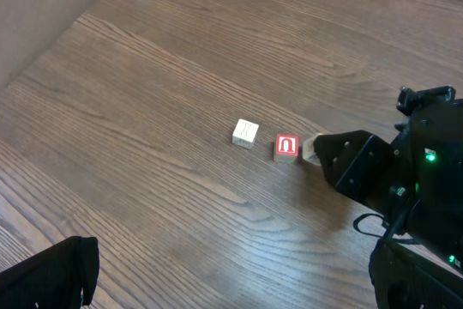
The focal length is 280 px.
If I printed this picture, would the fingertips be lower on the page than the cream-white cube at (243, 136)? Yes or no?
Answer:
Yes.
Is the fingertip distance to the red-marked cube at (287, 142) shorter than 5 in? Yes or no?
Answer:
No.
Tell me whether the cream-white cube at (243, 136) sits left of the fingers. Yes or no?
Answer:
No.
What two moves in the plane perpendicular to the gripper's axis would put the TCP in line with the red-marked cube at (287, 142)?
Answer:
In gripper coordinates, pointing the fingers straight at the red-marked cube at (287, 142) calls for a shift of 0.088 m to the right and 0.083 m down.
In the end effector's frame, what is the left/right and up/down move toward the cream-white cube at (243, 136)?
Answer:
Move the gripper 0.027 m to the right and 0.079 m down.
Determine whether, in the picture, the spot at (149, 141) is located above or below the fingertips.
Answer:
The spot at (149, 141) appears above the fingertips in the picture.
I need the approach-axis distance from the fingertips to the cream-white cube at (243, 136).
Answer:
It's 0.297 m.
